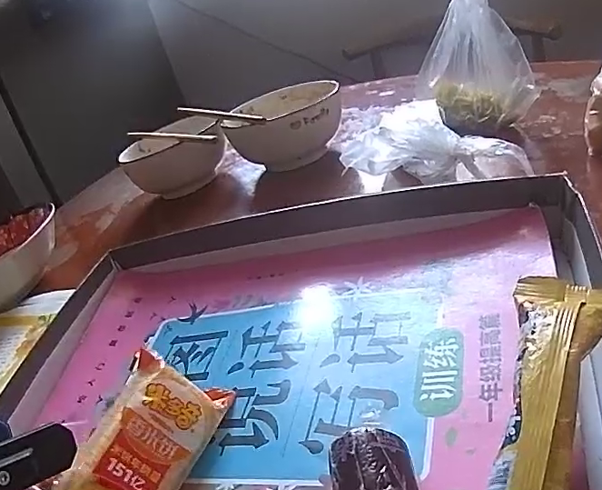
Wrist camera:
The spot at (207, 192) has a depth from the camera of 54.3 cm.
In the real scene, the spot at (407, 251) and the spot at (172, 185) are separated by 30.4 cm, point to point.
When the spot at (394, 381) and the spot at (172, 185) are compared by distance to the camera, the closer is the spot at (394, 381).
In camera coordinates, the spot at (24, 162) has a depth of 93.7 cm.
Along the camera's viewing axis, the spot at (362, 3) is 123.6 cm out.
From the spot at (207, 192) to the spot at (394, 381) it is 36.0 cm.
